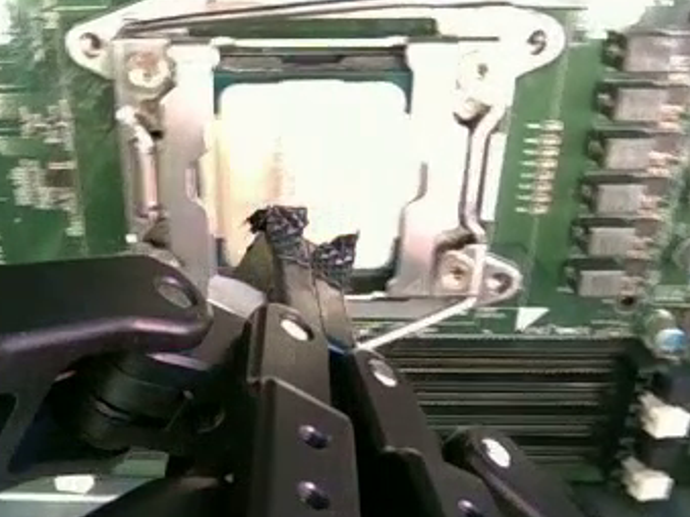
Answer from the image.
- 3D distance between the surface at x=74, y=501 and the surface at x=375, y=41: 143 mm.
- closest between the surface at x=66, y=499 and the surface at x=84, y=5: The surface at x=84, y=5.
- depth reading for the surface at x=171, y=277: 114 mm.
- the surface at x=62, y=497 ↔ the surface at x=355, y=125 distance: 129 mm.
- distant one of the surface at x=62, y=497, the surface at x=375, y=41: The surface at x=62, y=497.
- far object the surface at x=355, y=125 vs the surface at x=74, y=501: The surface at x=74, y=501.
